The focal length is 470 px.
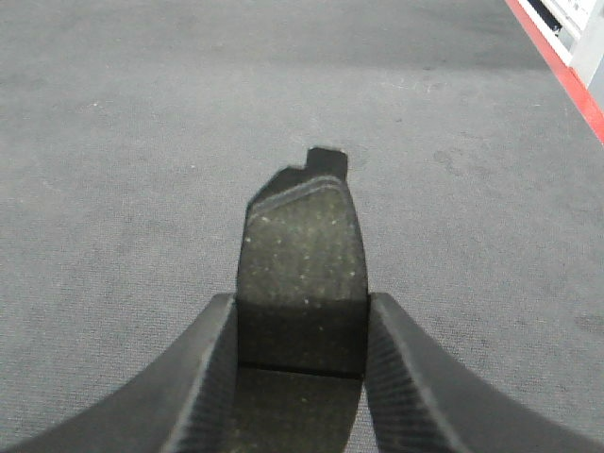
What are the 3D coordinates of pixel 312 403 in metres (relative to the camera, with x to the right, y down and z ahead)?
(0.003, 0.051, 0.123)

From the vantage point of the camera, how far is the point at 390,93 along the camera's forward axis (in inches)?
24.02

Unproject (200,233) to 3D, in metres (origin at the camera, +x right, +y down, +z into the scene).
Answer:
(-0.092, 0.020, 0.422)

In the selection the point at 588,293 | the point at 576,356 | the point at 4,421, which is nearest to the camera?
the point at 4,421

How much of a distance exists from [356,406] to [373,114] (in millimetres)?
483

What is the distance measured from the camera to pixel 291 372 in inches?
4.71

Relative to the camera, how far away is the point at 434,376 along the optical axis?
78 mm

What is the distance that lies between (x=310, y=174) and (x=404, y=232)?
300 millimetres

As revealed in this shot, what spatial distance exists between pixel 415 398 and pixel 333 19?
2.610 feet

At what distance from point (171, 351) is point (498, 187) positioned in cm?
44.9

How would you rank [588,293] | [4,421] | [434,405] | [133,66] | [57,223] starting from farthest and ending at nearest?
[133,66]
[57,223]
[588,293]
[4,421]
[434,405]

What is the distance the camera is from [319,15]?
31.27 inches

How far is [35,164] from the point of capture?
1.598 ft

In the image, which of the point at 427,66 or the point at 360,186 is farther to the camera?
the point at 427,66

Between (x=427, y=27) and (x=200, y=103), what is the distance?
1.358 ft

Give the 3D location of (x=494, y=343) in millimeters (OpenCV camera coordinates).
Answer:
(143, 98, 348)

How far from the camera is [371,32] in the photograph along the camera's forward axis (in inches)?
29.57

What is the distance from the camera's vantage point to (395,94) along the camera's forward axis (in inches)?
23.95

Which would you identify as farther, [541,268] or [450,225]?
[450,225]

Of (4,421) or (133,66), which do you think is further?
(133,66)

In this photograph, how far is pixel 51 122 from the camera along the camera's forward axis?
1.785 feet

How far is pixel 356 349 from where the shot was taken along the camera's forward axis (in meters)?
0.116

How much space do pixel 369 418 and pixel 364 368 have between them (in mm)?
213
